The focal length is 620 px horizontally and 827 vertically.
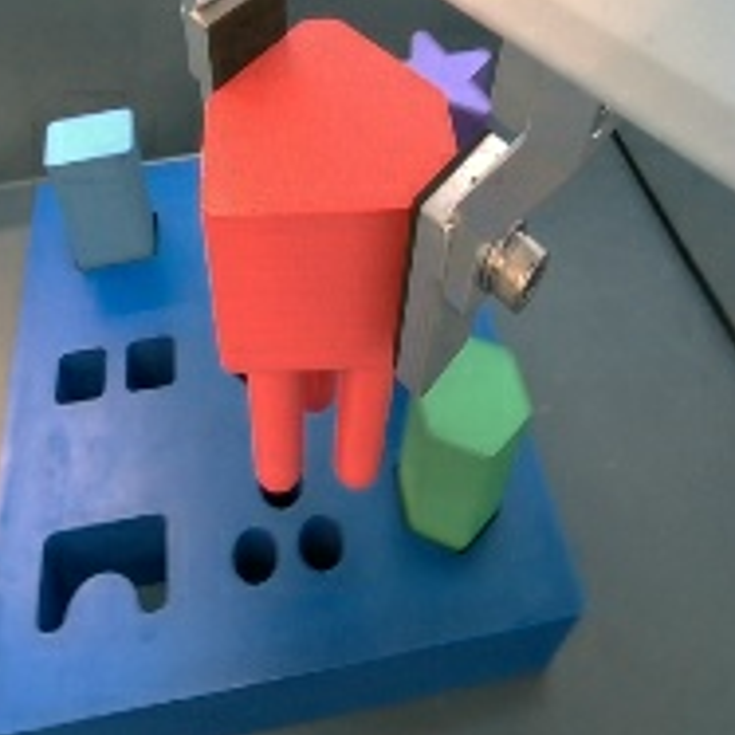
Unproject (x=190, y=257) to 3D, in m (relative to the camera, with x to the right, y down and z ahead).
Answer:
(-0.093, -0.043, 0.314)

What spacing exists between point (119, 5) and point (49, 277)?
0.15 meters

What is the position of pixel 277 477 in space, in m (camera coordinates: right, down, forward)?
(-0.028, 0.025, 0.187)

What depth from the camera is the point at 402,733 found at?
26.0 cm

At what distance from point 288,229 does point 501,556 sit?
0.529ft

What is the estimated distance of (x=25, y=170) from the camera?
0.41 m

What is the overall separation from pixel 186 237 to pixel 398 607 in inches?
7.23

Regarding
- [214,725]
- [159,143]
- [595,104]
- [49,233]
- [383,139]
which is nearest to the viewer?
[595,104]

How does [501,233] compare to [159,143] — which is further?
[159,143]

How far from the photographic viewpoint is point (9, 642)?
0.21 m

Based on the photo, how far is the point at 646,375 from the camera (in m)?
0.36

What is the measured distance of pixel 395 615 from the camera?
23.2cm

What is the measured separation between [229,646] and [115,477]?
7.6cm

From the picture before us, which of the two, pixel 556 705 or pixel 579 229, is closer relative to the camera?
pixel 556 705

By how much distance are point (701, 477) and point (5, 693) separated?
0.33 m

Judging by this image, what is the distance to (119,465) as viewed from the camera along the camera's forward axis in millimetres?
253

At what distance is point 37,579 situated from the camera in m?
0.23

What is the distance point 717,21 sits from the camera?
0.06 m

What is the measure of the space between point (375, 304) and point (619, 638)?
0.21 metres

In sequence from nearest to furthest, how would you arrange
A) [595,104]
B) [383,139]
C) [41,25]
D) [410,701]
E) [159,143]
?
[595,104] < [383,139] < [410,701] < [41,25] < [159,143]

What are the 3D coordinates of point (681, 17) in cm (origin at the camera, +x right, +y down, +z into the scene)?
(3.2, -2.7, 6.6)

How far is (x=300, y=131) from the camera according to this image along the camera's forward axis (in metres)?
0.13
